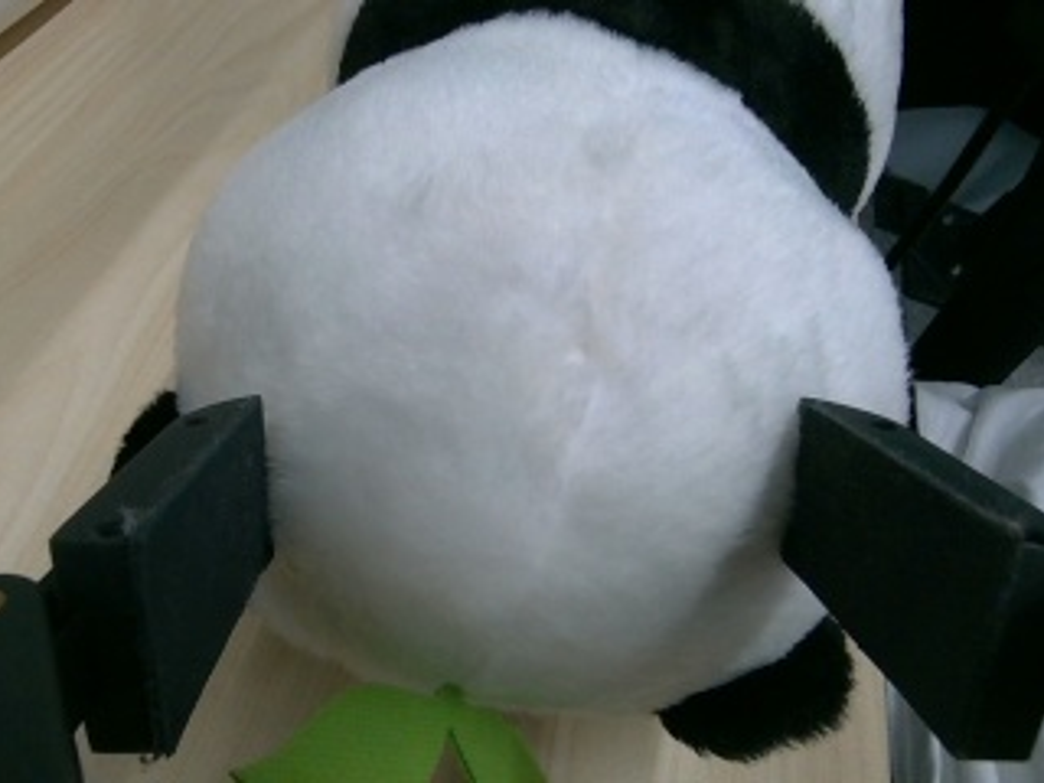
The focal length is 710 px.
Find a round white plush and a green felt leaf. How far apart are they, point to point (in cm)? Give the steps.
Round white plush: at (539, 357), depth ~ 9.2 cm
Green felt leaf: at (393, 742), depth ~ 10.0 cm
Difference in the image plane ~ 5.8 cm
Depth difference = 10.0 - 9.2 = 0.8 cm
Total distance = sqrt(difference in the image plane**2 + depth difference**2) = sqrt(5.8**2 + 0.8**2) = 5.9 cm
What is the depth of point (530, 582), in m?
0.093
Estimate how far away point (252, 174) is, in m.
0.096
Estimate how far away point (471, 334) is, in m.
0.093
